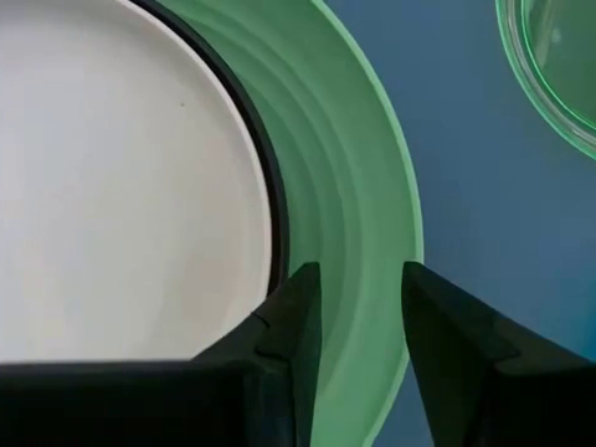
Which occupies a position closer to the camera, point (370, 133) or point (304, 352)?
point (304, 352)

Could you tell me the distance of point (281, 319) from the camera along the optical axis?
0.238 ft

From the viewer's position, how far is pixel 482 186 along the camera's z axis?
6.65 inches

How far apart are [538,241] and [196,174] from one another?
14.5 centimetres

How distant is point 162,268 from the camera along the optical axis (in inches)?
6.26

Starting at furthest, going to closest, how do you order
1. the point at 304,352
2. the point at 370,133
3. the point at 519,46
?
the point at 519,46, the point at 370,133, the point at 304,352

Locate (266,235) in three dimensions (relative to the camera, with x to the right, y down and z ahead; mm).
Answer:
(-11, 4, 145)

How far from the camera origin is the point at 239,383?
0.036 metres

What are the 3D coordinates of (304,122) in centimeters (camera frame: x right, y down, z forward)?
(0.3, -3.8, 15.2)

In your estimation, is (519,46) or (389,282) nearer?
(389,282)

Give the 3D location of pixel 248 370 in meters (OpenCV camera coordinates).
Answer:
(-0.004, 0.014, 0.038)

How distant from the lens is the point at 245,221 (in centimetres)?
15.1

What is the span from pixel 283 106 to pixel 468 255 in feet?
0.325

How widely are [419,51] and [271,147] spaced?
0.267 ft

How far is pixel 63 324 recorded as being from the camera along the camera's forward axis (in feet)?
0.527

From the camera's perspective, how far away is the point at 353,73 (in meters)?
0.142

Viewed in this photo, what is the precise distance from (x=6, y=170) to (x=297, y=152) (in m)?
0.114

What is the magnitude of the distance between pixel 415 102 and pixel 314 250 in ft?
0.252

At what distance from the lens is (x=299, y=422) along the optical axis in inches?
2.75

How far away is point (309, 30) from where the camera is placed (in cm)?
14.4

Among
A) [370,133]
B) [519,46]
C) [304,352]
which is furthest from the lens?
[519,46]

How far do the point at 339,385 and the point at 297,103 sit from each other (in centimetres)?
10.5
